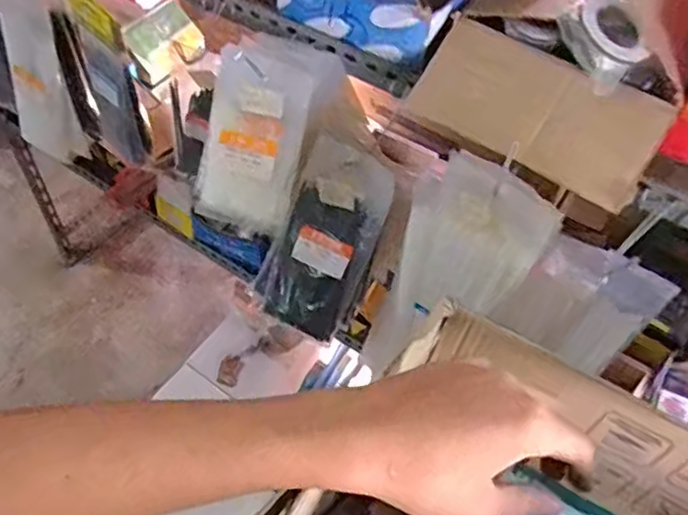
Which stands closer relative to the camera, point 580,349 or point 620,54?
point 620,54

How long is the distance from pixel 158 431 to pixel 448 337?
0.856ft

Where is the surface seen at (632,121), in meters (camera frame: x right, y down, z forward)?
(0.239, -0.113, 0.544)

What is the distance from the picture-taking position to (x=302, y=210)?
0.68m

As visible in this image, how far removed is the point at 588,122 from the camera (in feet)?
1.82

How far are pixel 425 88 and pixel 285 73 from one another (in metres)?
0.14

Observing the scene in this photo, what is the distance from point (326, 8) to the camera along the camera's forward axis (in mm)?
630

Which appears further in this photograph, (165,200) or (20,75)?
(165,200)

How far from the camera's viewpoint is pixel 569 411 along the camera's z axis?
48.2 centimetres

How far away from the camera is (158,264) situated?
5.615 feet

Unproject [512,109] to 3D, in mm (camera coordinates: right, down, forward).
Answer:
(154, -136, 593)

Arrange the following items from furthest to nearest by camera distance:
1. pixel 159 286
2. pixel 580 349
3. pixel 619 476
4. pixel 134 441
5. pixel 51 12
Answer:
1. pixel 159 286
2. pixel 51 12
3. pixel 580 349
4. pixel 619 476
5. pixel 134 441

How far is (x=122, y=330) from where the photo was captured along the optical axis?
5.405ft

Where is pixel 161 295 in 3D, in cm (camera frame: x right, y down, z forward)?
(-49.2, 10.3, 167.6)

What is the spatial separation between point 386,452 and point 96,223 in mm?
1622

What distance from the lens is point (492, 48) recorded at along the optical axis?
595 mm

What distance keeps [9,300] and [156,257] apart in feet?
1.39

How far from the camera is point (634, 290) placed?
54.8 cm

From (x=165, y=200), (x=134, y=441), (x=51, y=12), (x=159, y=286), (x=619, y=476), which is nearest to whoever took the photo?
(x=134, y=441)

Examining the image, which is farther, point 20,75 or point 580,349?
point 20,75

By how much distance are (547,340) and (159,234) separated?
1.38 metres

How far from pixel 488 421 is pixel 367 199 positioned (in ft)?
1.20

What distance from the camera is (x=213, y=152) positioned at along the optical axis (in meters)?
0.65
